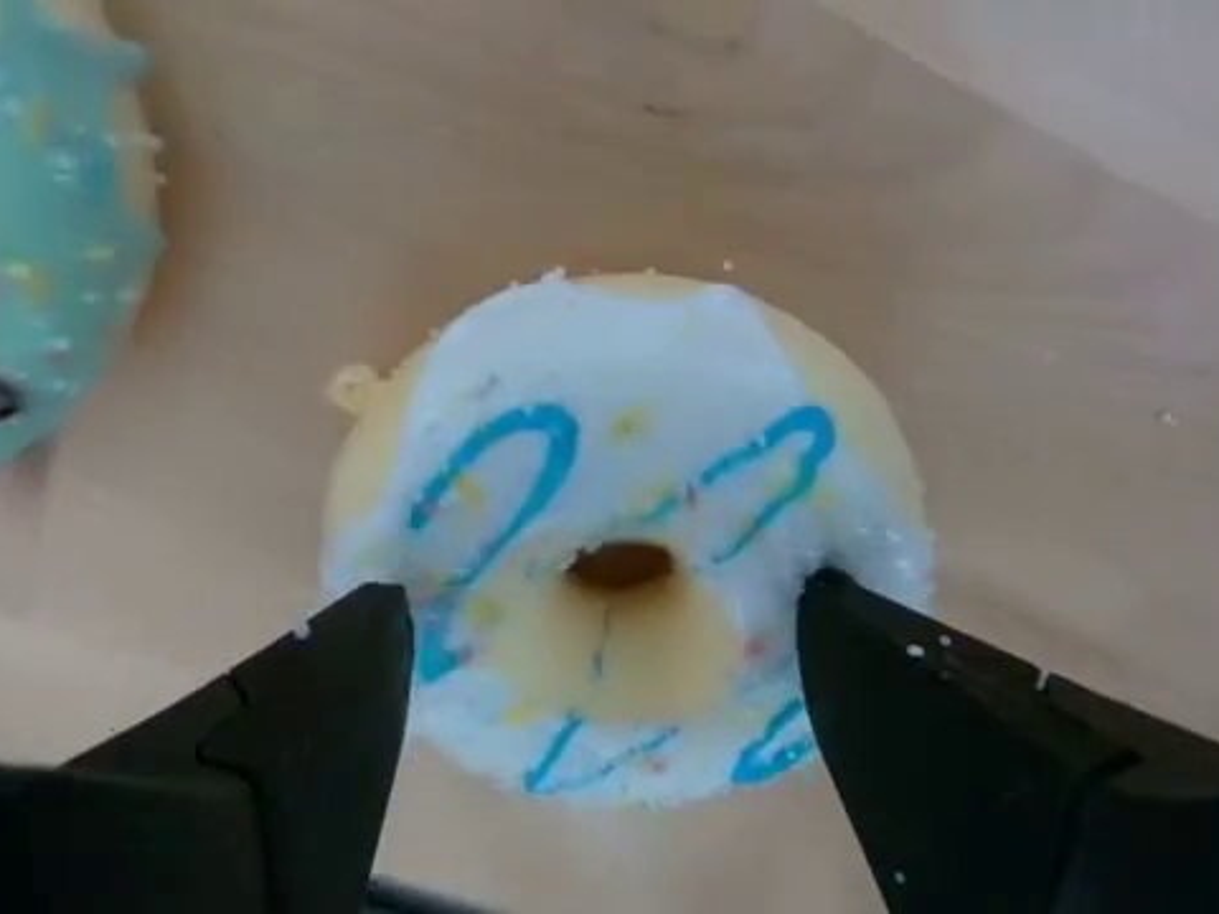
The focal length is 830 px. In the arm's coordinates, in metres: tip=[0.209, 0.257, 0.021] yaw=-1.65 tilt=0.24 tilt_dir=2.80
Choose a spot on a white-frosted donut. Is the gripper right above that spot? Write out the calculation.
White-frosted donut: pixel (626, 572)
Where the gripper would land: (604, 549)
Gap right in the image ≈ 0.003 m
Gap up in the image ≈ -0.006 m
Image right, in the arm's axes = (cos(yaw), sin(yaw)) = (cos(-1.65), sin(-1.65)) = (-0.079, -0.997)
Image up, in the arm's axes = (-sin(yaw), cos(yaw)) = (0.997, -0.079)
Move = gap right × image right + gap up × image up = 0.003 × (-0.079, -0.997) + (-0.006) × (0.997, -0.079) = (-0.006, -0.003) m
New position = tip + move = (0.209, 0.257) + (-0.006, -0.003) = (0.203, 0.254) m
Length of the move = √((-0.006)² + (-0.003)²) = 0.007 m
Lined up (within 0.02 m)? 0.007 < 0.02, so yes
